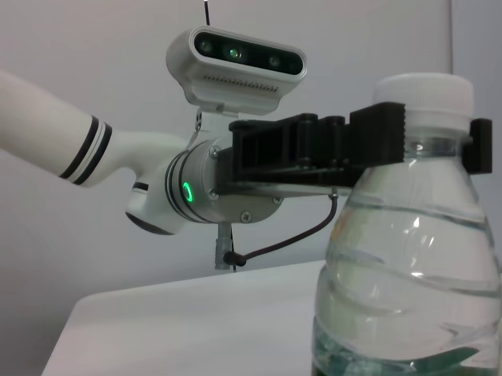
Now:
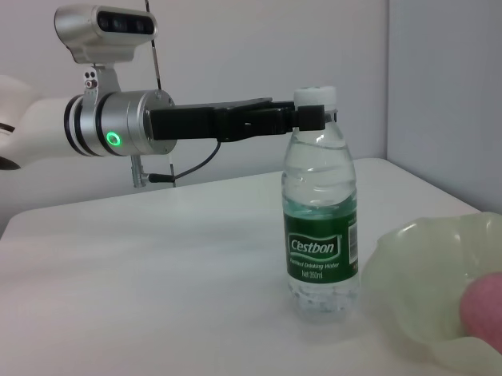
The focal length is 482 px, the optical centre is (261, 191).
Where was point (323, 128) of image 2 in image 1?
moved
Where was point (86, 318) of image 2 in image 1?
out of view
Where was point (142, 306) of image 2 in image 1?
out of view
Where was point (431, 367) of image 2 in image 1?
out of view
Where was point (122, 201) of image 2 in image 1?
[185, 286]
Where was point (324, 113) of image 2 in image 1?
moved
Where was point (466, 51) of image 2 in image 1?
out of view
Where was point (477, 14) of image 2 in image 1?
out of view
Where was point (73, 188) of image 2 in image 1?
[139, 271]
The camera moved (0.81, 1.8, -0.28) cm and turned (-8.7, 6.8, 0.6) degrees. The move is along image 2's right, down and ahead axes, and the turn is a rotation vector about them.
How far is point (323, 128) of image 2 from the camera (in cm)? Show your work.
Match in image 1: it moved, so can't triangulate
Estimated depth: about 34.5 cm
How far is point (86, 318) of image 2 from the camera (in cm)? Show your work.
Match in image 1: out of view, so can't triangulate
Estimated depth: about 45.4 cm
